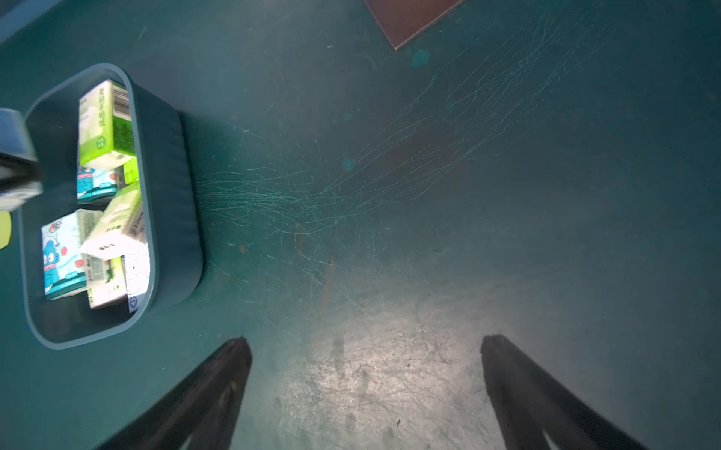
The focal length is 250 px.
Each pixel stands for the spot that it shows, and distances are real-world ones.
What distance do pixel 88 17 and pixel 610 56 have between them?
2.092 ft

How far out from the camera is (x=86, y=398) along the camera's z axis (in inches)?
11.72

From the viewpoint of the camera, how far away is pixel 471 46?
23.8 centimetres

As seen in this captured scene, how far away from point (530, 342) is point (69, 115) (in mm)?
534

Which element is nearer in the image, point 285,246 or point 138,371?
point 285,246

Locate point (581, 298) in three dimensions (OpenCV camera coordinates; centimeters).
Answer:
(17.6, 6.2, 20.0)

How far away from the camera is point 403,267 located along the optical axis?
23.3 cm

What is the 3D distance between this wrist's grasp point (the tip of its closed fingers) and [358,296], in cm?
14.5

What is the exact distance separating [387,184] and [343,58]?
0.14m

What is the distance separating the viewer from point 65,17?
0.37m

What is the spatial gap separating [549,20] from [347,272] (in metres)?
0.28

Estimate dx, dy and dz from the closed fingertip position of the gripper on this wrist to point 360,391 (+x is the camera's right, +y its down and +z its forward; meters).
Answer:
(0.000, 0.100, 0.135)

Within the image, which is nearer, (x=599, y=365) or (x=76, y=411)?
(x=599, y=365)

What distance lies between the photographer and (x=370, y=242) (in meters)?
0.24

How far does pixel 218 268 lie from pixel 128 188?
123 millimetres

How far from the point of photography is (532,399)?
70mm

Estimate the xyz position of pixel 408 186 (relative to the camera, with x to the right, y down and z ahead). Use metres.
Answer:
(0.046, -0.025, 0.239)

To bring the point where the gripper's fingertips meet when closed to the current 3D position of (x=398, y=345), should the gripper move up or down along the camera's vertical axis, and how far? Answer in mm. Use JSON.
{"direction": "down", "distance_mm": 60}

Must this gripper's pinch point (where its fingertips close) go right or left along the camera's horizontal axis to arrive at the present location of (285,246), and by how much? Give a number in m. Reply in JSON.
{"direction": "left", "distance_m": 0.077}

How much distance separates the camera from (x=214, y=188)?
0.29 m

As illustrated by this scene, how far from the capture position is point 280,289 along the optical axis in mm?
258

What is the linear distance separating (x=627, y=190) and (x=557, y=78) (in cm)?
10.2

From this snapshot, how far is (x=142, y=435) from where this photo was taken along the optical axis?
56 mm

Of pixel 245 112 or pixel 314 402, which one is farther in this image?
pixel 245 112

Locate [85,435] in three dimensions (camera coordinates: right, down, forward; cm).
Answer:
(-31.7, 23.9, 29.3)
